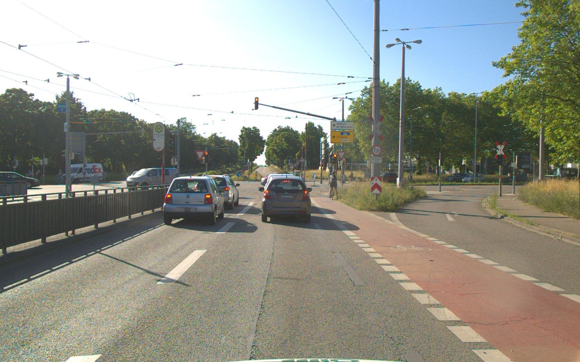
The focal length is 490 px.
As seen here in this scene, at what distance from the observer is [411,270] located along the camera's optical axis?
26.7ft

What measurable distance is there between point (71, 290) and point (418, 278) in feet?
16.4

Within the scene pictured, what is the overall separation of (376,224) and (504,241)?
14.8 feet

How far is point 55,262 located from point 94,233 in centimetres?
330

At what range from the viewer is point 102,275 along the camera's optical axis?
7457 mm

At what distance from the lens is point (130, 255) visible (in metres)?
9.31

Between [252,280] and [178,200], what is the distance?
8.27m

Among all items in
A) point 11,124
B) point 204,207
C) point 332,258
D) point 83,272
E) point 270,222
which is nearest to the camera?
point 83,272

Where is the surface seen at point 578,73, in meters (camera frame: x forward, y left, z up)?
(31.97, -18.60, 6.55)

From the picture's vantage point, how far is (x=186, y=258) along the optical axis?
360 inches

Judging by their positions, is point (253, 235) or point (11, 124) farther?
point (11, 124)

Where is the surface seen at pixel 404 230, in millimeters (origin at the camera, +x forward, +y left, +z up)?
(14398, -3244, -1473)

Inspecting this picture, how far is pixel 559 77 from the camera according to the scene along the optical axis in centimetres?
2980

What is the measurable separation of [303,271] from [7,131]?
76158 mm

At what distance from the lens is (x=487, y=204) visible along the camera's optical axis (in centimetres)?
2678

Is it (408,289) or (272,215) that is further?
(272,215)

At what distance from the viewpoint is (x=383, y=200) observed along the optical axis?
2297cm

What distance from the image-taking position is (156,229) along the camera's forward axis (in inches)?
543

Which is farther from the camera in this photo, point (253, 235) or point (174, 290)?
point (253, 235)

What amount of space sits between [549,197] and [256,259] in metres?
15.9

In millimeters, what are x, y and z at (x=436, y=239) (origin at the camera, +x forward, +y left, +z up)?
(12339, -3579, -1488)

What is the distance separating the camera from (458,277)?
765 centimetres

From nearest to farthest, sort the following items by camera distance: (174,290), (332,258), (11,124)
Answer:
(174,290)
(332,258)
(11,124)
